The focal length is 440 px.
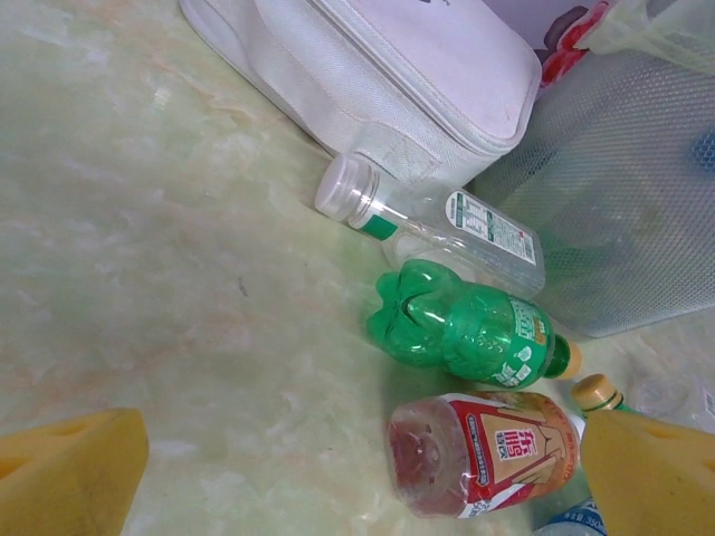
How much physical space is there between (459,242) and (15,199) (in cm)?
23.4

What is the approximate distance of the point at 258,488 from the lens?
0.652ft

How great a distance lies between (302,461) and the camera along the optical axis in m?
0.215

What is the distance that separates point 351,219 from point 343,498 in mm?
155

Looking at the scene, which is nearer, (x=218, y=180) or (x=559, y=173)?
(x=218, y=180)

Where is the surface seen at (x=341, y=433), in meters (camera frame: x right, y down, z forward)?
(-0.009, 0.089, 0.233)

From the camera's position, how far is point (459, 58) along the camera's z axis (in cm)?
30.1

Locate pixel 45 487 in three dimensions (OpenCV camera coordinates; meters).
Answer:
(-0.047, 0.033, 0.065)

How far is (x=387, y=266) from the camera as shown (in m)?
0.309

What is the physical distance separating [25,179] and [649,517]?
0.256 metres

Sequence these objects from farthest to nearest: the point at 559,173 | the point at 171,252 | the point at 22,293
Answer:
the point at 559,173 > the point at 171,252 > the point at 22,293

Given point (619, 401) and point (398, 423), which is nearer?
point (398, 423)

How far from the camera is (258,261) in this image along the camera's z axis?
0.253m

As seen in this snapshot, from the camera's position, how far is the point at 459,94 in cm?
27.7

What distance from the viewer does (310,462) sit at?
0.217m

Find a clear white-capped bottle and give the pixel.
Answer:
[430, 218]

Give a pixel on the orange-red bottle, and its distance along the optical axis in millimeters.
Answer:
(480, 452), 205 millimeters

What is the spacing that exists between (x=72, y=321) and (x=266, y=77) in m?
0.190

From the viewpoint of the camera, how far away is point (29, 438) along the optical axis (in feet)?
0.242

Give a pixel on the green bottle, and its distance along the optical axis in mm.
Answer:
(469, 324), 244 mm
